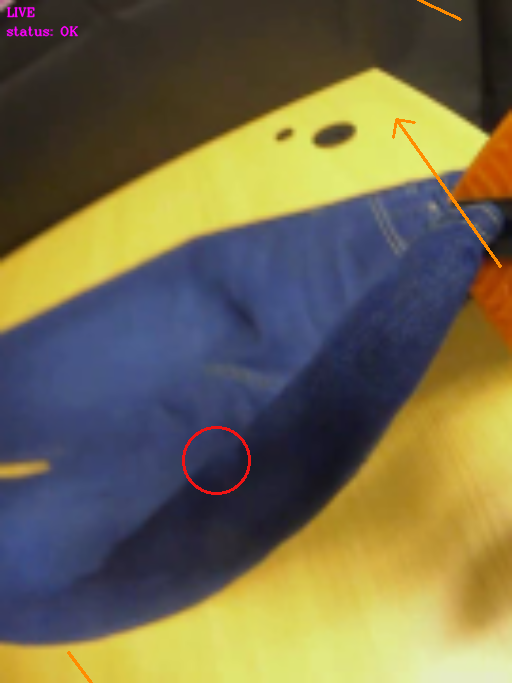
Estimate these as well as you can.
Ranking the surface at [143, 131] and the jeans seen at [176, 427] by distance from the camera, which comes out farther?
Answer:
surface at [143, 131]
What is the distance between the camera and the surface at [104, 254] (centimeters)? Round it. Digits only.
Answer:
48
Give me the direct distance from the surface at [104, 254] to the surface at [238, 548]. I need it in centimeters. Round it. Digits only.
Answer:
39
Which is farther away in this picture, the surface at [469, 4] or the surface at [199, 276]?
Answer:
surface at [469, 4]
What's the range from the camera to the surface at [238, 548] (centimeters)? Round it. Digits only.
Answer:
20
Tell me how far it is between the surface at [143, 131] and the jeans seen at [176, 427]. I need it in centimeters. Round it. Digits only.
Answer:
41
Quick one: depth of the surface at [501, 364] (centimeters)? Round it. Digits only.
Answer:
21
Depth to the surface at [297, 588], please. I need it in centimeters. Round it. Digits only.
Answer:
19
